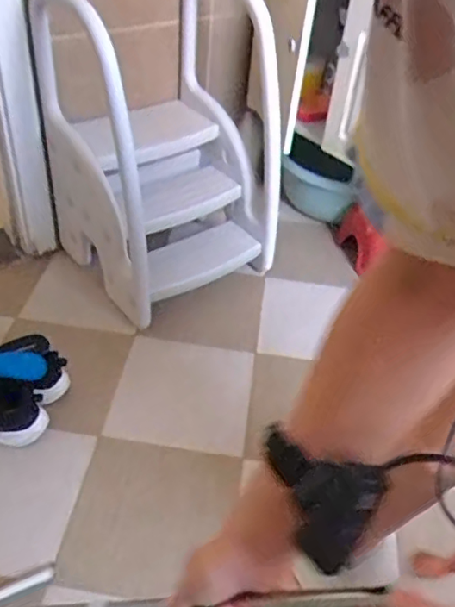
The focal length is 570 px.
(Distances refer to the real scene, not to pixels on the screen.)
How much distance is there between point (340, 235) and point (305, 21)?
56.8cm

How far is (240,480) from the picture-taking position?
1120 millimetres

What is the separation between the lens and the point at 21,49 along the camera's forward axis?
130.2cm

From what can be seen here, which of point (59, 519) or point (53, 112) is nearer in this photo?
point (59, 519)

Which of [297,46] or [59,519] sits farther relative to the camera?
[297,46]

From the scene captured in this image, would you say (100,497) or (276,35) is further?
(276,35)

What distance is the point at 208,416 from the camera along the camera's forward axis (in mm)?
1260

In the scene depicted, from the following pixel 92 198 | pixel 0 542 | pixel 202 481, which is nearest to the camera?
pixel 0 542

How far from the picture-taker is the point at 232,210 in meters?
1.592

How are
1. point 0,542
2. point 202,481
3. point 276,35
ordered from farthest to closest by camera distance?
point 276,35, point 202,481, point 0,542

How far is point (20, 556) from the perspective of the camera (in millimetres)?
1001

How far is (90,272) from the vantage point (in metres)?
1.519

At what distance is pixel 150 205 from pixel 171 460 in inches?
23.85

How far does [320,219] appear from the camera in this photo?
163.5 cm

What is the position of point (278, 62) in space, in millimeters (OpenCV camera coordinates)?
(112, -529, 1256)

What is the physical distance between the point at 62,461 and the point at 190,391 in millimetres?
315

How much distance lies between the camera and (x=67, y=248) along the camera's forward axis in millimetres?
1486

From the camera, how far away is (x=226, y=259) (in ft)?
4.973

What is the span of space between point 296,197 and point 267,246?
0.197 metres

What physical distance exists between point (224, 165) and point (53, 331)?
0.612 meters

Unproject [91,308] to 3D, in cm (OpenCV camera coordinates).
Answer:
(-35.0, 1.3, 146.3)

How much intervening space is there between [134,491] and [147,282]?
515 mm

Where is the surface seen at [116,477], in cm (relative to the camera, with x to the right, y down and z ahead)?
(-20.9, 32.8, 106.8)
